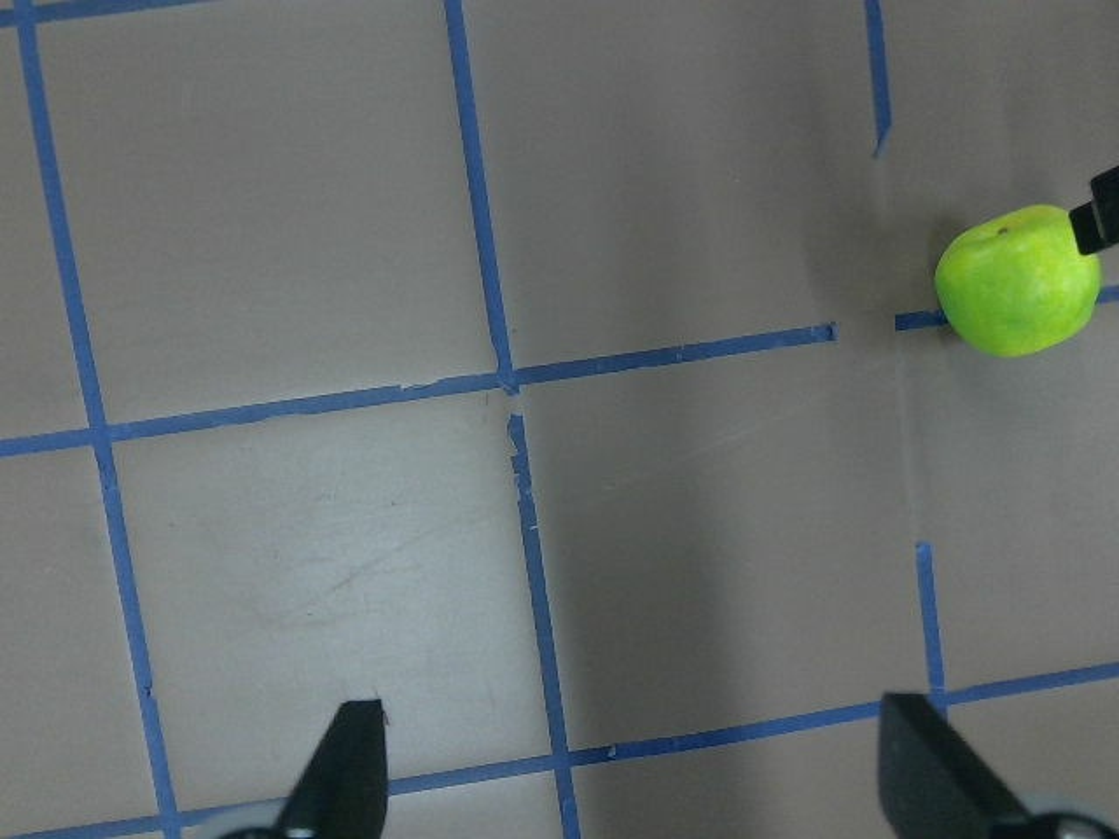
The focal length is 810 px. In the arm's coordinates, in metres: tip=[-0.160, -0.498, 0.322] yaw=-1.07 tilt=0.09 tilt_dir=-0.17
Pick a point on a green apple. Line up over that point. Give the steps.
Green apple: at (1016, 284)
Where the gripper would land: (558, 497)
Offset right in the image ~ 0.240 m
Offset up in the image ~ 0.114 m
Image right, in the arm's axes = (cos(yaw), sin(yaw)) = (cos(-1.07), sin(-1.07)) = (0.480, -0.877)
Image up, in the arm's axes = (-sin(yaw), cos(yaw)) = (0.877, 0.480)
Move = offset right * image right + offset up * image up = 0.240 * (0.480, -0.877) + 0.114 * (0.877, 0.480) = (0.215, -0.156) m
Target = tip + move = (-0.160, -0.498) + (0.215, -0.156) = (0.055, -0.654) m
Distance to move = sqrt(0.215**2 + (-0.156)**2) = 0.266 m
Lined up already (within 0.02 m)? 0.266 >= 0.02, so no
